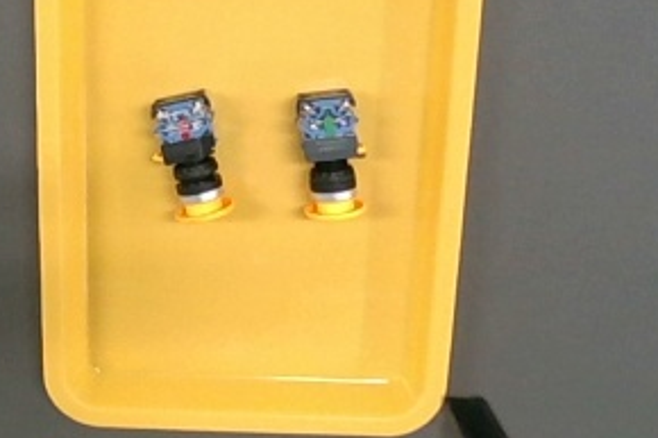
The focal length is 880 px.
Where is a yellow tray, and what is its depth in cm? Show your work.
Location: (266, 321)
Endpoints: (40, 168), (464, 182)
Size in pixels = √((464 - 40)² + (182 - 168)²) = 424 px
Actual size ≈ 26.2 cm
Distance = focal length × actual size / size in pixels = 880 × 26.2 / 424 = 54.4 cm
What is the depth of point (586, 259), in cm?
57.7
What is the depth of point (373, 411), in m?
0.582
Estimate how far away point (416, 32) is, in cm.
54.6
